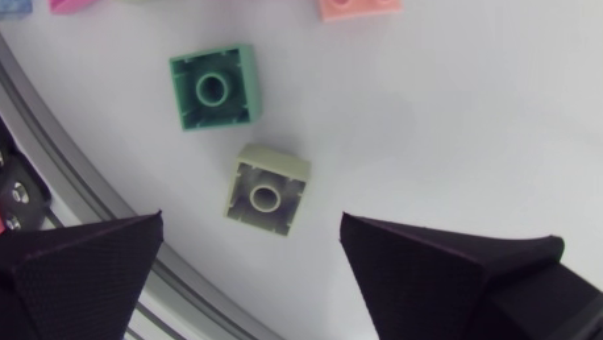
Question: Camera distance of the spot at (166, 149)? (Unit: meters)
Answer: About 0.15 m from the camera.

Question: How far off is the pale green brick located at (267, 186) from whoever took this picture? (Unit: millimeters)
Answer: It's roughly 121 mm from the lens.

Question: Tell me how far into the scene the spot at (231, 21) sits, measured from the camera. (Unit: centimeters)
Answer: Maybe 12 cm.

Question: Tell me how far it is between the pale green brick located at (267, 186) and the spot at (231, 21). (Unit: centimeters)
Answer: Around 7 cm.

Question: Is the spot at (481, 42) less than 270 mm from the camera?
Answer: Yes.

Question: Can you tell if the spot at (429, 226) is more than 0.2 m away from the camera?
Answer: No.

